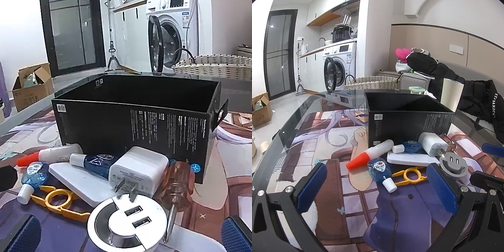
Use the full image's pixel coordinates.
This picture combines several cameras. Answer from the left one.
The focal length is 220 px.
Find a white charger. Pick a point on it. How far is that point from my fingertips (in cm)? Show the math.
Where the fingertips would meet: at (133, 217), depth ≈ 12.9 cm
White charger: at (139, 171), depth ≈ 18.1 cm
Ahead = object depth − fingertip depth = 18.1 − 12.9 = 5.2 cm
Right of the fingertips ≈ 0.5 cm
Down from the fingertips ≈ -2.5 cm
Total distance = √(ahead² + right² + down²) = √(5.2² + 0.5² + (-2.5)²) = 5.8 cm
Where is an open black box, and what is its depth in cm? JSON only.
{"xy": [139, 119], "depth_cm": 20.1}
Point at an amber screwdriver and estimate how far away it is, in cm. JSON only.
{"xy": [175, 191], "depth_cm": 17.3}
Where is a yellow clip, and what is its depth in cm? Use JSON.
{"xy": [59, 200], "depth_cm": 20.4}
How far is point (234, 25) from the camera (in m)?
1.06
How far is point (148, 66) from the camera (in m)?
2.05
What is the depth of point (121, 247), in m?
0.14
